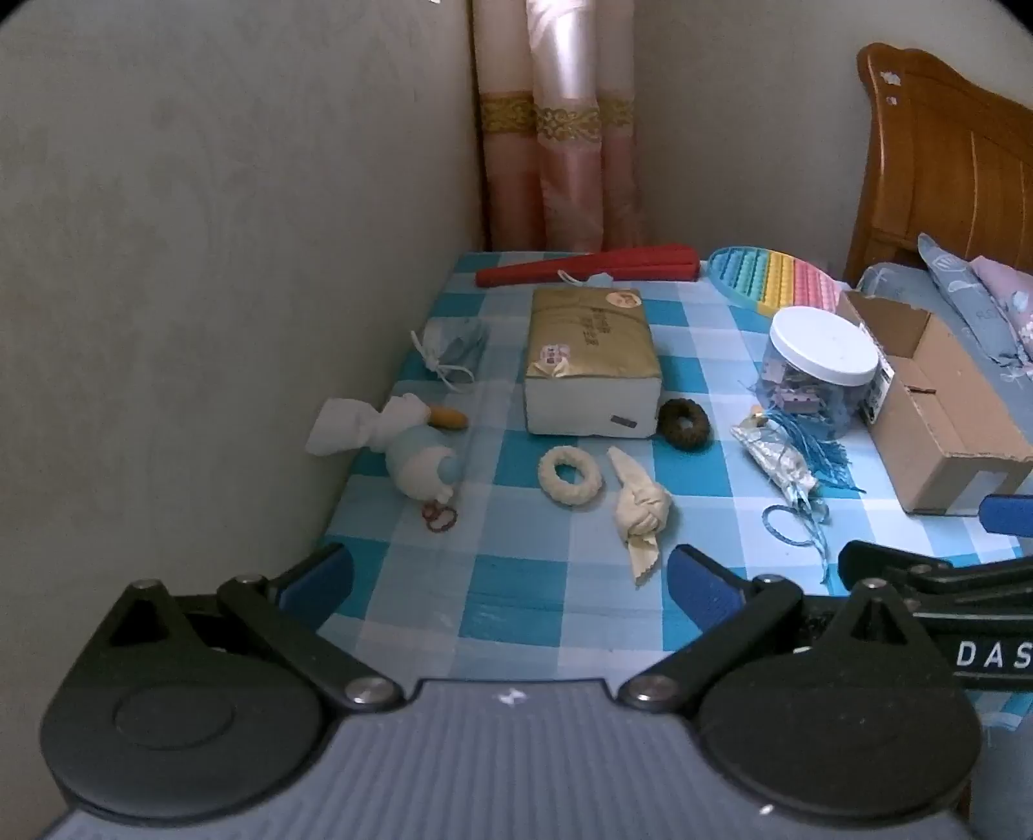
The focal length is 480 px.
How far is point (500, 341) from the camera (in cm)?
44.5
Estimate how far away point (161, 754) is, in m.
0.036
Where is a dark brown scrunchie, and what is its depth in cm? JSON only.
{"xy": [686, 439], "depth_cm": 32.2}
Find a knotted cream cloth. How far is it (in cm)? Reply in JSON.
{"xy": [644, 503], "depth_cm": 26.9}
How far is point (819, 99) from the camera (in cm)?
80.2
